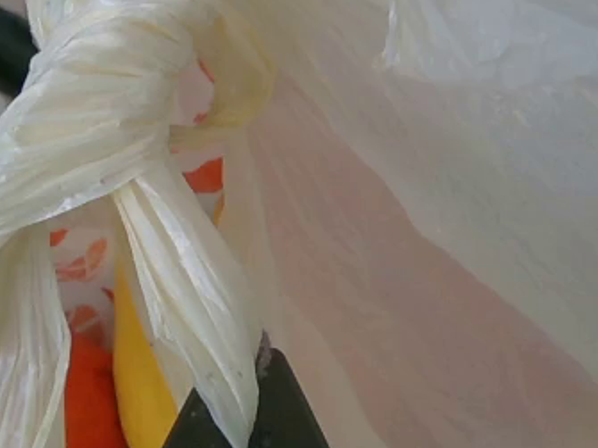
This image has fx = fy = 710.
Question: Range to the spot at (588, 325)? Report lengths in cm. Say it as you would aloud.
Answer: thirty centimetres

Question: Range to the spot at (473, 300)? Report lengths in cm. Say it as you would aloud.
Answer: thirty-one centimetres

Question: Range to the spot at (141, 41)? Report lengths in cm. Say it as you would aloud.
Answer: ten centimetres

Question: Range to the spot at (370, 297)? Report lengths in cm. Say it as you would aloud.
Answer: thirty-two centimetres

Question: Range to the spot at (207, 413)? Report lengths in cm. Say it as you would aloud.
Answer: eight centimetres

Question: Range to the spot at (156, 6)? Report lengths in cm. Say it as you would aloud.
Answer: ten centimetres

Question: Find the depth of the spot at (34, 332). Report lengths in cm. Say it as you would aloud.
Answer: twelve centimetres

